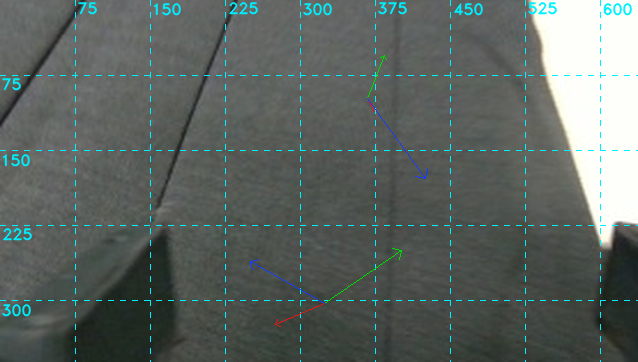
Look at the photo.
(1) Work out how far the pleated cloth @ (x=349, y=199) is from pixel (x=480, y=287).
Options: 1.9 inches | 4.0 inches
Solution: 1.9 inches
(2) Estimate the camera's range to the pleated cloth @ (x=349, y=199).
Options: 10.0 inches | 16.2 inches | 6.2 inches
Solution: 6.2 inches
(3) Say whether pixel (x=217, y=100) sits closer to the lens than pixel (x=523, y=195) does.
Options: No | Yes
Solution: No
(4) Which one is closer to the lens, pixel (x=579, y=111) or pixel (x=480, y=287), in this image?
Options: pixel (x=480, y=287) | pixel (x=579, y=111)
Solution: pixel (x=480, y=287)
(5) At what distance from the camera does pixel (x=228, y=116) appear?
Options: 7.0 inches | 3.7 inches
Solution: 7.0 inches
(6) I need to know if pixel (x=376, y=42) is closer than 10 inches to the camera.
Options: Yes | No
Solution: Yes
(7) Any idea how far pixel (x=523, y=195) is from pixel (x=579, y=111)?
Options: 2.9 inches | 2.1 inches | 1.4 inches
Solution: 1.4 inches
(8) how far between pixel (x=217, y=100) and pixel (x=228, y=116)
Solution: 0.4 inches
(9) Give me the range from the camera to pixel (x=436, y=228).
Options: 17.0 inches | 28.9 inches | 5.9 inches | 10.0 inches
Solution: 5.9 inches
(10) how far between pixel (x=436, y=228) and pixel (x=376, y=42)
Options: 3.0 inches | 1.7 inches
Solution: 3.0 inches
